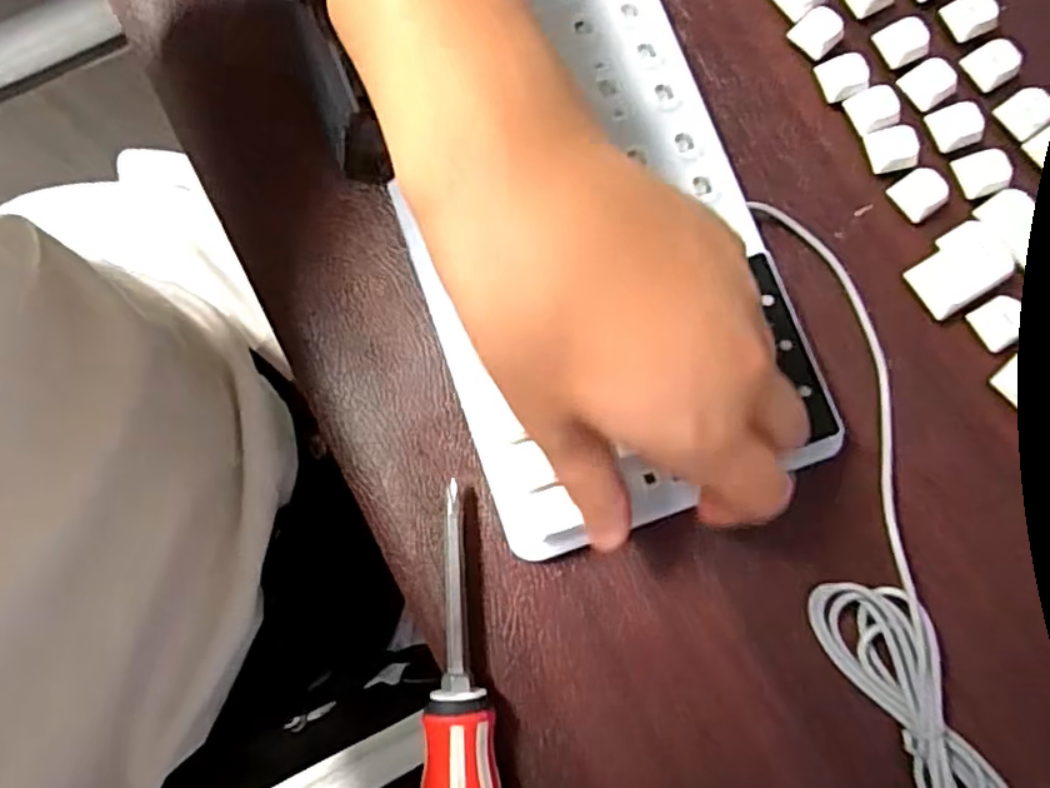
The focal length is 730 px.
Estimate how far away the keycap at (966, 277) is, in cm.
29.0
